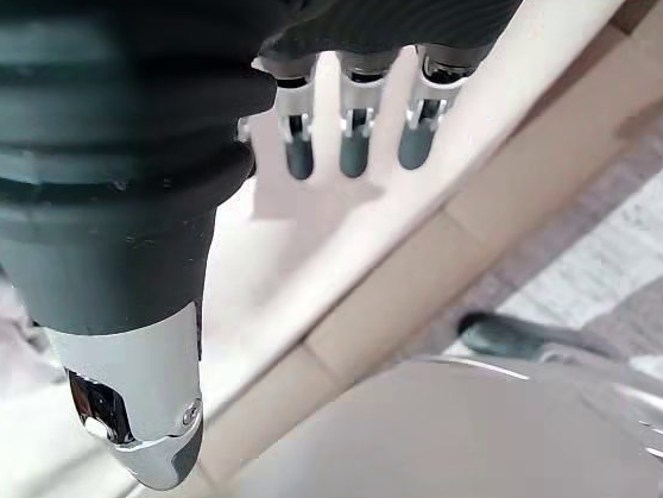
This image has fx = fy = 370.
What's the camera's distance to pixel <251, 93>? 62 millimeters.
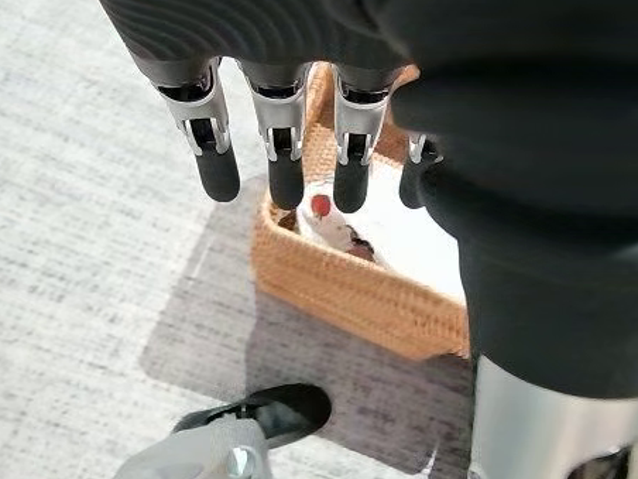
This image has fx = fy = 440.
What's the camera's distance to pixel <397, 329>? 507 millimeters.
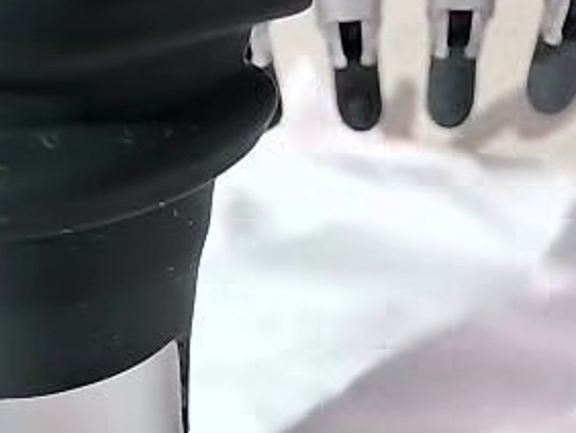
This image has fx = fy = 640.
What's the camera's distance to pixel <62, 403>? 74 millimeters.
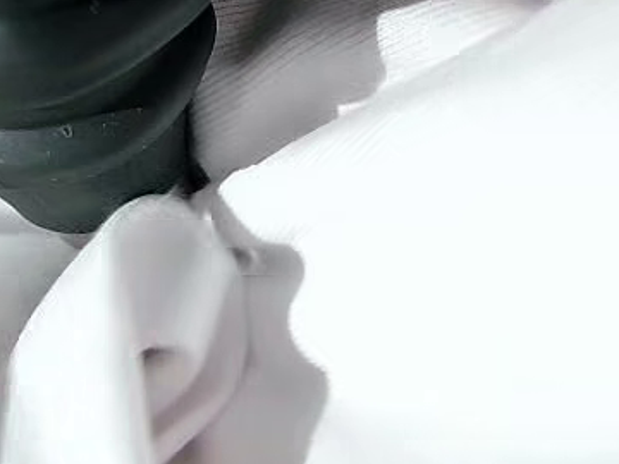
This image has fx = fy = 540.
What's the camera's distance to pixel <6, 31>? 64 millimeters.
